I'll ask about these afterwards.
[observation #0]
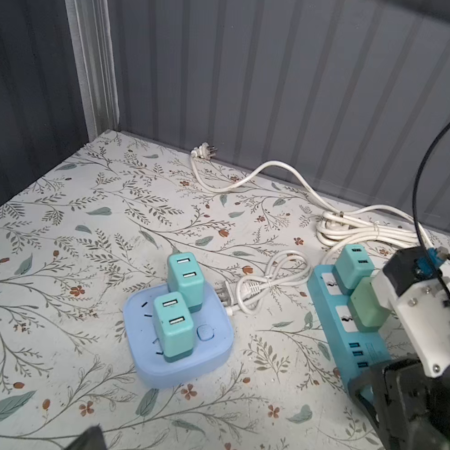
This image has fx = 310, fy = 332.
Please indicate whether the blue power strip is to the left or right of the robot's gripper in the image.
right
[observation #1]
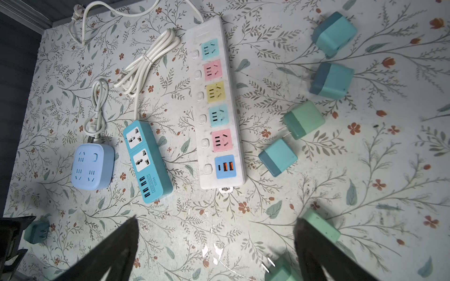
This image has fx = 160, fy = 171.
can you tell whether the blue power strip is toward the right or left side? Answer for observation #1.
left
